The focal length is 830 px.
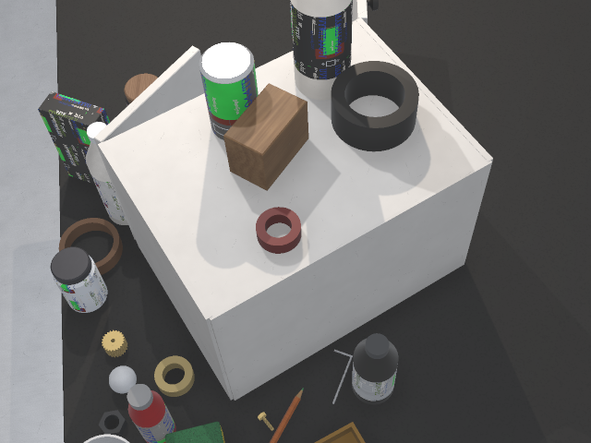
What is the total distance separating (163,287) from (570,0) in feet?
3.053

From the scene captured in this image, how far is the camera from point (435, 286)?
124.8 cm

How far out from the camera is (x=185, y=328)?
1228 mm

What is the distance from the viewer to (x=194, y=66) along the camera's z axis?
117.4 cm

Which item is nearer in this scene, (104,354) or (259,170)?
(259,170)

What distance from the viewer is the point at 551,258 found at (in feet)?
4.149

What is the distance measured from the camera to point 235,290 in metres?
0.959

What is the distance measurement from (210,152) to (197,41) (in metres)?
0.536

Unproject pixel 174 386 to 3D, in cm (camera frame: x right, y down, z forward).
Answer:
(-17.0, 23.1, 116.1)

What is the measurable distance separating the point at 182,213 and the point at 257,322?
0.162m

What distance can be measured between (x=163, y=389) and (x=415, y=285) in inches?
15.41

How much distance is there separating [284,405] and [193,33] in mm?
743

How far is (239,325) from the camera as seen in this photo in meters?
0.991

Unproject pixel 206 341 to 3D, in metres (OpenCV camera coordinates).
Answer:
(-0.114, 0.153, 1.060)

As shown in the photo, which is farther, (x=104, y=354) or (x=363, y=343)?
(x=104, y=354)

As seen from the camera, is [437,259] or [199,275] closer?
[199,275]

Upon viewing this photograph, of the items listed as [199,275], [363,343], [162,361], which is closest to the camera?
[199,275]

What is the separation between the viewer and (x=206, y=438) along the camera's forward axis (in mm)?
1098

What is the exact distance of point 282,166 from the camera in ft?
3.395

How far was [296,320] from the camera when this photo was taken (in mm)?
1075

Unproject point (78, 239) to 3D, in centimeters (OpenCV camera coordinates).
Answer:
(-34.6, 2.9, 131.7)

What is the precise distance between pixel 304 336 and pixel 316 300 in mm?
89

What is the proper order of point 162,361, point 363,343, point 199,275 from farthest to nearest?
point 162,361 > point 363,343 > point 199,275
